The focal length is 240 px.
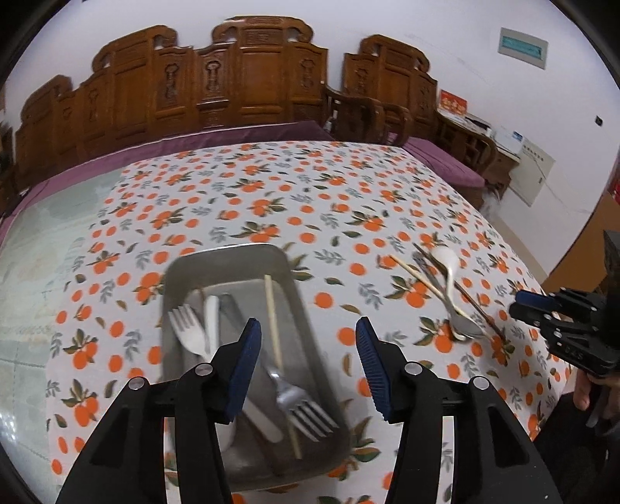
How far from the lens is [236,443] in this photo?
0.494 feet

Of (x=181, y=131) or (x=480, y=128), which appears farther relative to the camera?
(x=480, y=128)

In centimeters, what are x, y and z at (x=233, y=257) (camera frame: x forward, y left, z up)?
(23.6, 7.8, 0.6)

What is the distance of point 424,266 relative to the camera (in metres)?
0.32

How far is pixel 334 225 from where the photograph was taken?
14.06 inches

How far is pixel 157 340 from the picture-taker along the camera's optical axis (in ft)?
0.66

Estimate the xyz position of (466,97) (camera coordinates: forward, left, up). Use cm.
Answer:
(116.9, -118.5, 125.9)

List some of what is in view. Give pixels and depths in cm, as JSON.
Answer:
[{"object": "grey metal tray", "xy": [176, 279], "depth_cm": 21.2}, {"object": "tablecloth", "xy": [294, 194], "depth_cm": 40.4}, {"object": "chopstick", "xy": [271, 310], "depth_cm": 24.2}]

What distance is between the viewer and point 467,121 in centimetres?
125.5

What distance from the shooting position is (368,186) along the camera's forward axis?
46.2 centimetres

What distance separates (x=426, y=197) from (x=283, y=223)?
1.096 ft

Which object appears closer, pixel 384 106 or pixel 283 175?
pixel 283 175

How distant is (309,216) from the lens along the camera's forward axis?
36.5 cm

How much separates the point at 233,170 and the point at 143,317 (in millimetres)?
347

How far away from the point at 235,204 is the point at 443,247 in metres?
0.34

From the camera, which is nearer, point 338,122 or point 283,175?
point 283,175

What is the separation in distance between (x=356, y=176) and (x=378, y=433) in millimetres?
467

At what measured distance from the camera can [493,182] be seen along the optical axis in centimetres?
123.0
